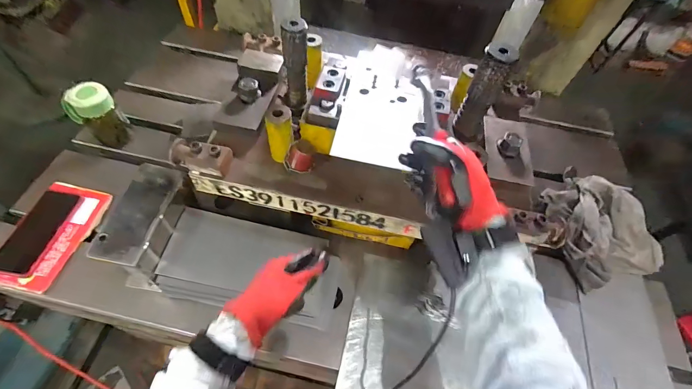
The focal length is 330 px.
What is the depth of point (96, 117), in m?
0.650
